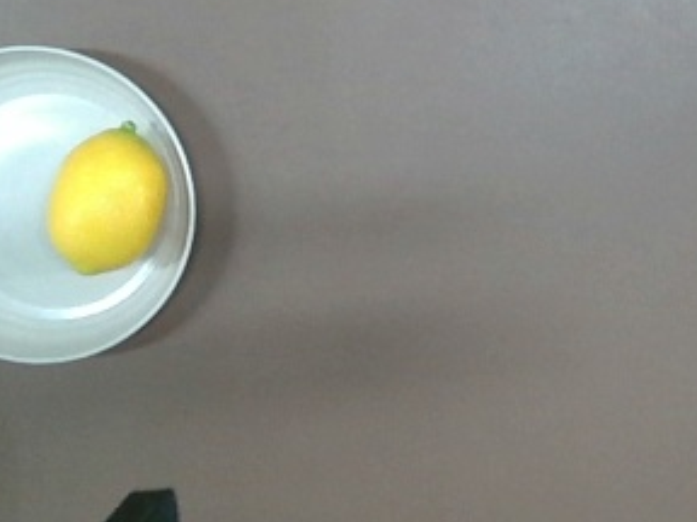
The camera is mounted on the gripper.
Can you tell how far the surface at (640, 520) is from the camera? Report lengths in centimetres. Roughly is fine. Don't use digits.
Sixty-three centimetres.

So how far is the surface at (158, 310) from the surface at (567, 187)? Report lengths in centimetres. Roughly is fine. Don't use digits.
Twenty-eight centimetres.

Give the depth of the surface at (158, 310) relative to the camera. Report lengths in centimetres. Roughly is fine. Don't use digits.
Sixty-five centimetres.

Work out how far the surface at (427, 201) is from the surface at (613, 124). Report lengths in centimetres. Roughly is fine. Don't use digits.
Thirteen centimetres.

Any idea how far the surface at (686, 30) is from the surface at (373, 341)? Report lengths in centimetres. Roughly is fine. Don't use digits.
Twenty-nine centimetres.

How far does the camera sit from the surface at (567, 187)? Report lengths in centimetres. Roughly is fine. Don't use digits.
Fifty-nine centimetres.

